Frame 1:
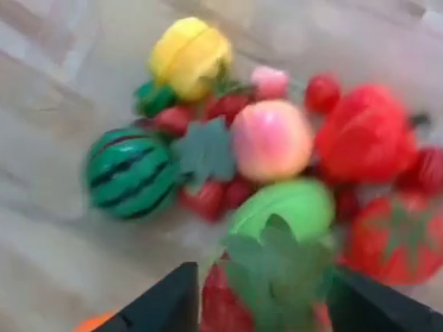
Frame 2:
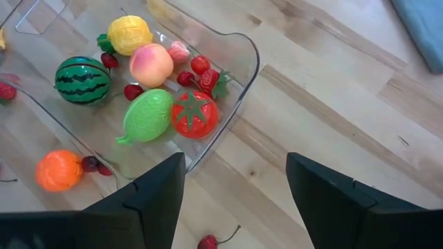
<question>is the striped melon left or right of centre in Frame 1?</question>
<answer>left</answer>
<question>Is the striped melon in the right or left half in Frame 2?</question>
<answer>left</answer>
